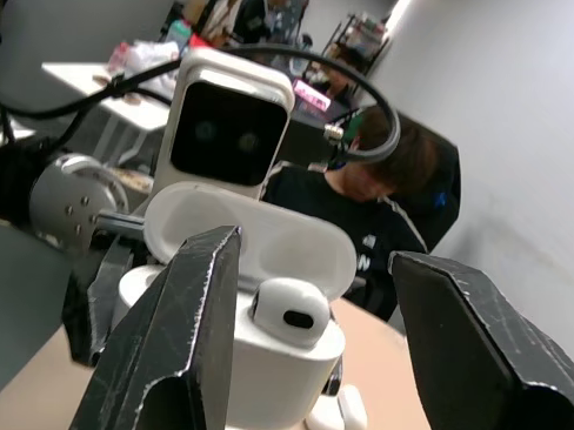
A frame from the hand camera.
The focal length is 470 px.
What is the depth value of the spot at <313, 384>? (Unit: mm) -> 114 mm.
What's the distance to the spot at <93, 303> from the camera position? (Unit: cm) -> 11.0 cm.
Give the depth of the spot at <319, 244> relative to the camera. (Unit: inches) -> 5.7 in.
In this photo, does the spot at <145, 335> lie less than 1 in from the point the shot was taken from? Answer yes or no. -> No.
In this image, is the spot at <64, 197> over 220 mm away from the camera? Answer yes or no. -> Yes.
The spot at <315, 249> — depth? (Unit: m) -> 0.145 m.
